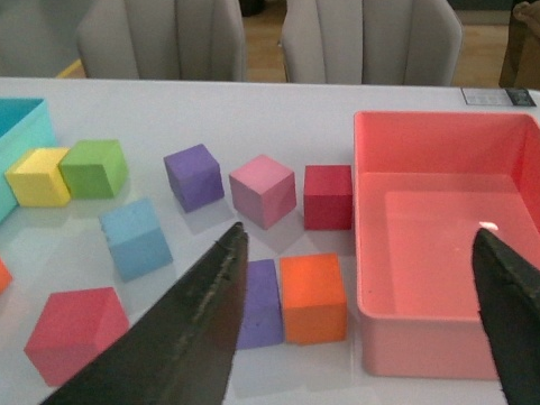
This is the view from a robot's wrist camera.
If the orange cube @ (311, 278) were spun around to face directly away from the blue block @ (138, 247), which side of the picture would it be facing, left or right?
right
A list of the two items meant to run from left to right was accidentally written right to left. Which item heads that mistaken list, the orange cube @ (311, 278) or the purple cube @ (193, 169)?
the orange cube
